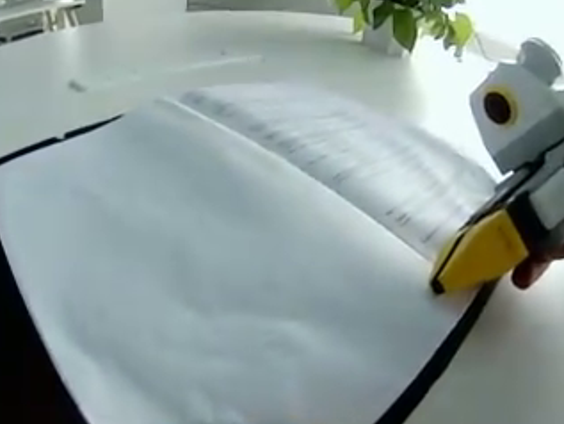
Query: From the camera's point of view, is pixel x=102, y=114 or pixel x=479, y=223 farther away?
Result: Pixel x=102, y=114.
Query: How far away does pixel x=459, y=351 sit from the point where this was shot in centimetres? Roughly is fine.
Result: 16 cm.
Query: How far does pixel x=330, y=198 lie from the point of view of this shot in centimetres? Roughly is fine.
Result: 23 cm.
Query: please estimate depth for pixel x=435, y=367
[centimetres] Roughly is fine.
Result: 15 cm.
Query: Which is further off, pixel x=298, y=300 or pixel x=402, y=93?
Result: Pixel x=402, y=93.
